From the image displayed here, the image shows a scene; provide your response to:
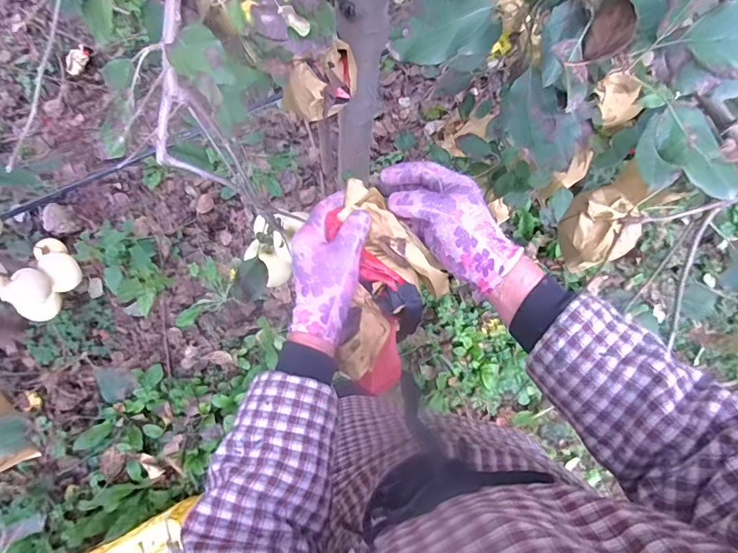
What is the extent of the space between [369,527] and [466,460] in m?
0.108

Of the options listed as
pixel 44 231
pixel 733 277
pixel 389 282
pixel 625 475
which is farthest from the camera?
pixel 44 231

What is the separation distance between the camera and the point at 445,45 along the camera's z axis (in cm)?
44.4

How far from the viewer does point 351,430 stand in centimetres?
69.0

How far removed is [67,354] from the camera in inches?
49.36

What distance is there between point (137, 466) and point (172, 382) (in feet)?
0.767

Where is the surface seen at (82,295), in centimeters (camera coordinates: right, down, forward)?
(-87.8, 5.7, 134.4)

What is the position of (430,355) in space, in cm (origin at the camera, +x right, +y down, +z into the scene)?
(17.5, 22.4, 124.0)

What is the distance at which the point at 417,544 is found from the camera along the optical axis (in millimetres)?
258

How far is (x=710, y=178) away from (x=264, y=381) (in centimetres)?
36.8

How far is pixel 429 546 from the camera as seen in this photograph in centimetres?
25.0

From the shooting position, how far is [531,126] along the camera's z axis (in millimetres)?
458

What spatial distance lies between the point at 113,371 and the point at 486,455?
534 mm

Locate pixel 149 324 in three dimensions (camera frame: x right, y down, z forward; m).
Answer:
(-0.677, 0.148, 1.349)

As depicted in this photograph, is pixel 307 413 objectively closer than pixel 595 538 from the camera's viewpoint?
No

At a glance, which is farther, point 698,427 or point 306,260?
point 306,260

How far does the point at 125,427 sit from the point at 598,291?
1.387m

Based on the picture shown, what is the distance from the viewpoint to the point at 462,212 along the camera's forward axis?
1.291 ft

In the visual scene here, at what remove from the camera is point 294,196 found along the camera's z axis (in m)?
1.461

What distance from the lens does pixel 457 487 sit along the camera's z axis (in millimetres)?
386

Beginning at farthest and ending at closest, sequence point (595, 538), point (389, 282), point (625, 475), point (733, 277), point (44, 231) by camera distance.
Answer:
point (44, 231)
point (733, 277)
point (389, 282)
point (625, 475)
point (595, 538)

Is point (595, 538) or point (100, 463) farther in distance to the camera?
point (100, 463)

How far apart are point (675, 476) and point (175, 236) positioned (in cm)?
139.4
